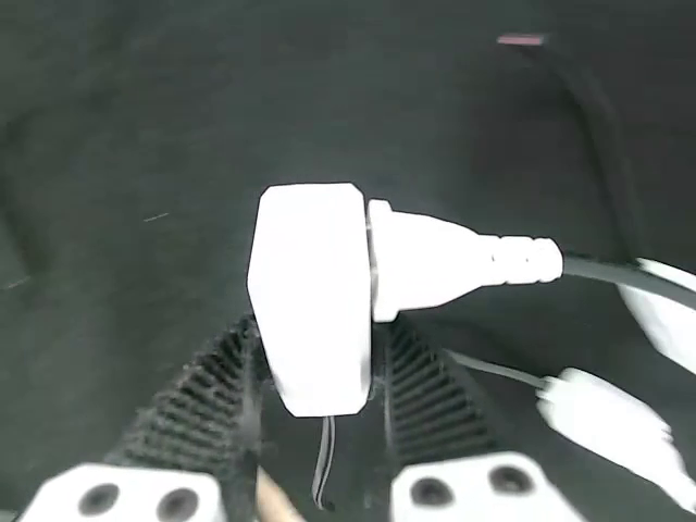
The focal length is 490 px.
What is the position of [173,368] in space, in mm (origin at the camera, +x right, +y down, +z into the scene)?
(-78, 53, 229)

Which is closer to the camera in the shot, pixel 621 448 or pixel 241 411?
pixel 241 411

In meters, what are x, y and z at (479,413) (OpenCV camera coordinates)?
(0.025, 0.029, 0.091)

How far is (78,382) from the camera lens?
0.230 metres

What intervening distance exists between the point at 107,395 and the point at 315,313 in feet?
0.580

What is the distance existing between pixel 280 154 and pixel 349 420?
0.134 meters

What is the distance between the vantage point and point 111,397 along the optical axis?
0.233 m

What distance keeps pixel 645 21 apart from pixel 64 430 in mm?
308

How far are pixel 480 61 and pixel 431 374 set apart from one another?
14.1cm

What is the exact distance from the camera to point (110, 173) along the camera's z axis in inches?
7.88

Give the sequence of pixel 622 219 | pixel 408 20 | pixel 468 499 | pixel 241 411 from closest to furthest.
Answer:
1. pixel 468 499
2. pixel 241 411
3. pixel 408 20
4. pixel 622 219

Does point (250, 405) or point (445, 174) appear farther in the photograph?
point (445, 174)

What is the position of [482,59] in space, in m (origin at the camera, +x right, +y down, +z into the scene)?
(0.055, -0.076, 0.194)

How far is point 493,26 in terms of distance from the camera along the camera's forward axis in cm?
19.0

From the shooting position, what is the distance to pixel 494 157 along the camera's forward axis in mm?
207

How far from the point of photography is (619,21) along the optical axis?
0.191 m

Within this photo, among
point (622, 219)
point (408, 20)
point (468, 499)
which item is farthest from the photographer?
point (622, 219)

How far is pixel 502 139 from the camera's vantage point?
20.5 cm

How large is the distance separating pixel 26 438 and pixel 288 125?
19.5 centimetres

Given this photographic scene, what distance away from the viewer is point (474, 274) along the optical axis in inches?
4.20

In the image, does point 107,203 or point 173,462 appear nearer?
point 173,462

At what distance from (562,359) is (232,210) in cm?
17.2

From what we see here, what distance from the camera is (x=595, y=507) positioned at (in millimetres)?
275
